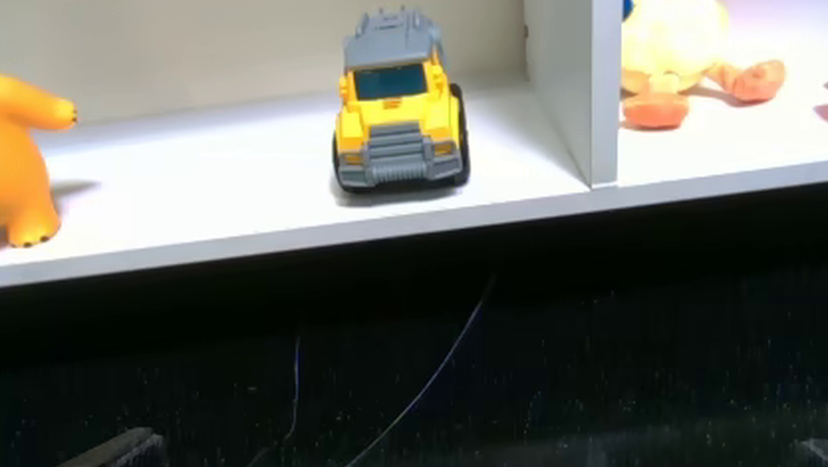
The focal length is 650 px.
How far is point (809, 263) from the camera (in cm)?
39.7
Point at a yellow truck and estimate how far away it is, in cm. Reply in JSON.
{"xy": [400, 142], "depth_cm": 28.3}
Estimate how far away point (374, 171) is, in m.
0.288
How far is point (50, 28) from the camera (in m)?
0.428
